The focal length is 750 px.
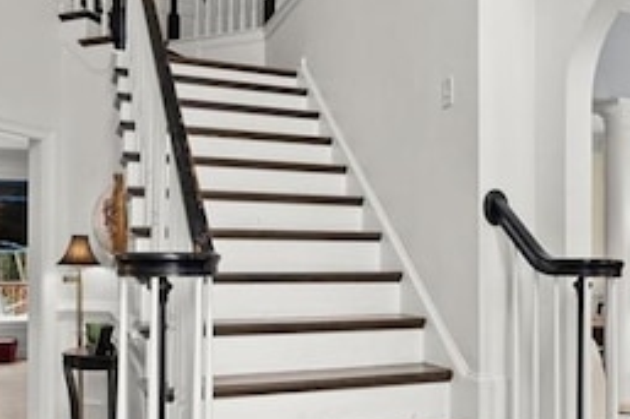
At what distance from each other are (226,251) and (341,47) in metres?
1.55

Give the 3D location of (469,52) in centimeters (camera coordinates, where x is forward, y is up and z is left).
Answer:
(297, 61, -61)

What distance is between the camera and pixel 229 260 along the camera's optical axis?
358 centimetres

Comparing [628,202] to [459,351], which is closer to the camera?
[459,351]

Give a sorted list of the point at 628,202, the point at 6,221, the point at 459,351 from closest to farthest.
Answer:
the point at 459,351, the point at 628,202, the point at 6,221

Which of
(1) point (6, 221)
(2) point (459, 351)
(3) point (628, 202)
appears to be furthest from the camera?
(1) point (6, 221)

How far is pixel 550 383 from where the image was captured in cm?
274

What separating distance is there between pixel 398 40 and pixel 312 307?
1.35m

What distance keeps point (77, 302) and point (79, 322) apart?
0.70 feet

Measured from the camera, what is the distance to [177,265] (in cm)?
182

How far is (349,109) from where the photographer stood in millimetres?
4324

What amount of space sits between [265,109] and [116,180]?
1.19 metres

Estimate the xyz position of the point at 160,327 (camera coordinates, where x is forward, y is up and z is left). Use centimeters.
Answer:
(180, -28, 36)

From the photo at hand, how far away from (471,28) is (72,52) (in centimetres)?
325

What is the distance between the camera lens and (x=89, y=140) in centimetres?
536

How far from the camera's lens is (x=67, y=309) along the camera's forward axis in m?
5.36

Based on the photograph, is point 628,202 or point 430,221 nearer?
point 430,221

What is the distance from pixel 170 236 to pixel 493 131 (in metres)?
1.27

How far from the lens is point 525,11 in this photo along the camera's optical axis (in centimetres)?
296

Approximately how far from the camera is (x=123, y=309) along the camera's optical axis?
2214mm

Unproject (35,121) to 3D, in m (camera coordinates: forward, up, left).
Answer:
(5.02, 0.54, 1.76)

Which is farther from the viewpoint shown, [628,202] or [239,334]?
[628,202]

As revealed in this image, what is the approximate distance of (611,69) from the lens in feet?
13.6
